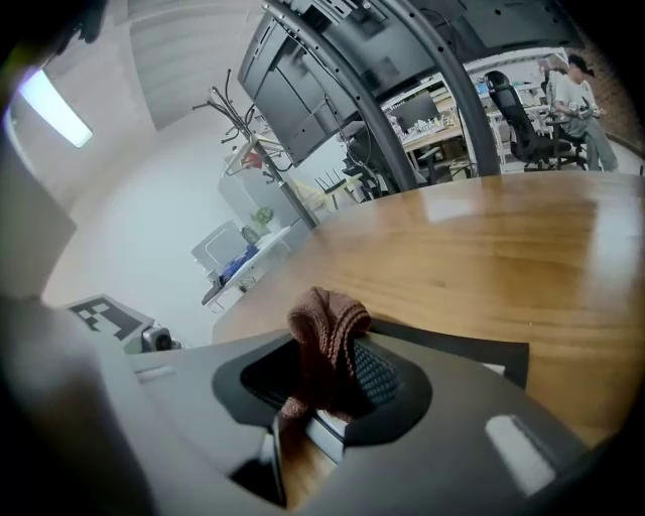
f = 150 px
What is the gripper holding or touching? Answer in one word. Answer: Cloth
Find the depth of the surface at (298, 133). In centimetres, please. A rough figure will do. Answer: 54 cm
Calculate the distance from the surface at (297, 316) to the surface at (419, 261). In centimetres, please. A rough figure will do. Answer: 16 cm
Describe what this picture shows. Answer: A wide-angle view from a gripper shows a reddish-brown textured item at its jaws by a wooden table, with large screens, a coat rack and a seated person in the background.
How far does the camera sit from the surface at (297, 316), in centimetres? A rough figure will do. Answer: 9 cm
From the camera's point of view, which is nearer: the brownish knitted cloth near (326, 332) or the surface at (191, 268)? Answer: The brownish knitted cloth near (326, 332)
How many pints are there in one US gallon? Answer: Eight pints
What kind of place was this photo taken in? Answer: It was taken in an indoor office or lab with desks, chairs and monitors.
